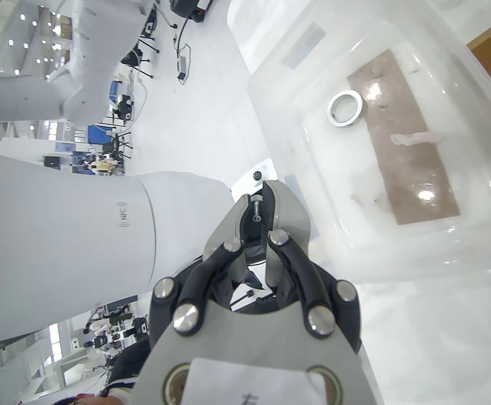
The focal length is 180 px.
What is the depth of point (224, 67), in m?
1.67
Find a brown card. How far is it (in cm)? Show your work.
Position in the image: (417, 183)
Edge pixels: (372, 59), (429, 220)
Size in the image = √((429 − 372)² + (220 − 59)²) = 171 px
Physical size ≈ 21.2 cm
Distance = focal length × physical size ÷ size in the image = 180 × 21.2 ÷ 171 = 22.3 cm
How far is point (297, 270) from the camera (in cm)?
7.4
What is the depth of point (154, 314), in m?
0.06
